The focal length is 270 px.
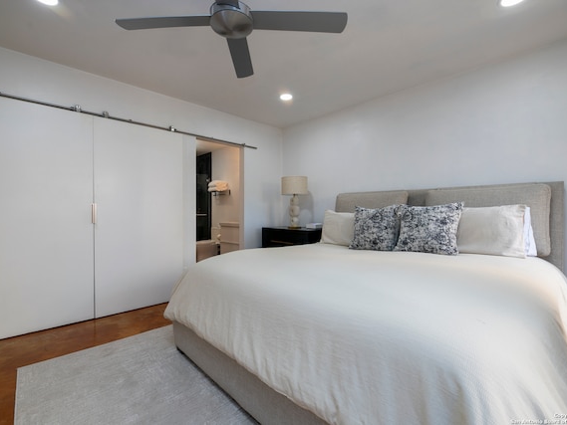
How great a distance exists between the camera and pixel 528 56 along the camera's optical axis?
2.37 m

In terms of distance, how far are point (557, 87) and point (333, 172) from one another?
7.37ft

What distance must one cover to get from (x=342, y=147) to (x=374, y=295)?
2933 millimetres

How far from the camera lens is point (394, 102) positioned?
319 centimetres

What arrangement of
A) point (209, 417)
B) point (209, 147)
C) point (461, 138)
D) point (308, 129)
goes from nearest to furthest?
point (209, 417) < point (461, 138) < point (308, 129) < point (209, 147)

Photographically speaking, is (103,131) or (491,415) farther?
(103,131)

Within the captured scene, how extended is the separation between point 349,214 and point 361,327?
2142mm

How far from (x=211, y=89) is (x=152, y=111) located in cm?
76

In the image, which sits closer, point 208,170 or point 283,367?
point 283,367

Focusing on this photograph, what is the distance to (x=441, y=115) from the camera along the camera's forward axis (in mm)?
2829

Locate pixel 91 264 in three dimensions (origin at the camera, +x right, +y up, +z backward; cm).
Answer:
(-196, -53, -266)

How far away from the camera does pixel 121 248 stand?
286 centimetres

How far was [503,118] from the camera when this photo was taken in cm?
246

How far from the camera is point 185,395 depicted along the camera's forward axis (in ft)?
5.06

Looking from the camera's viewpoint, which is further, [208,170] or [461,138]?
[208,170]

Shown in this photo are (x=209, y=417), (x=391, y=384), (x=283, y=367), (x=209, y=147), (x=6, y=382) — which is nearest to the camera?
(x=391, y=384)

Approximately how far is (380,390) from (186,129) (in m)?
3.40

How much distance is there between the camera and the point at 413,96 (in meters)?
3.03

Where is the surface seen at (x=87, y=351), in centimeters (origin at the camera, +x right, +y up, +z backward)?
(-153, -108, -203)

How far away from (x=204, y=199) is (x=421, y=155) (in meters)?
4.55

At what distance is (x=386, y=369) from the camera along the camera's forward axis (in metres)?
0.82

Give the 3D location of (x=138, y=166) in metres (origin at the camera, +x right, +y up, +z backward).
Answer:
(-1.66, 0.52, -2.98)

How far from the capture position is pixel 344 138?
12.1 ft
